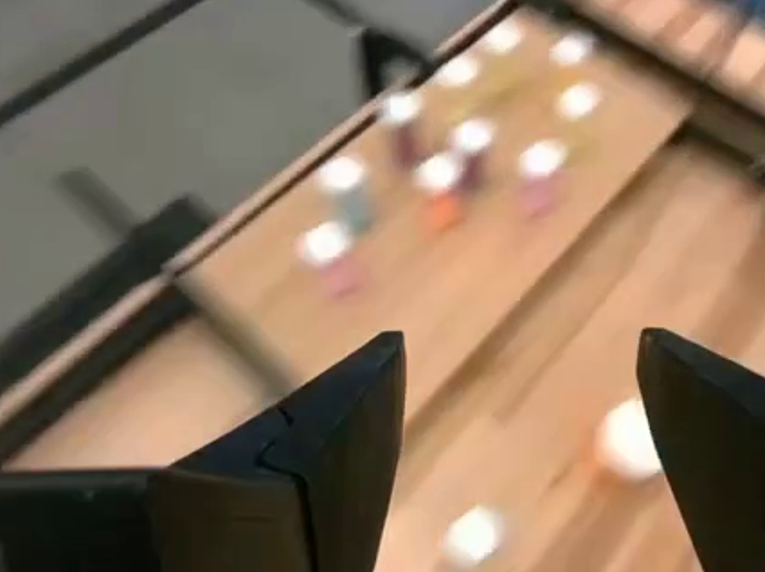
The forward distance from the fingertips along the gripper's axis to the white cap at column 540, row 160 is 31 centimetres.
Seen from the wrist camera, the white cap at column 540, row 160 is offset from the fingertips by 4 centimetres to the right.
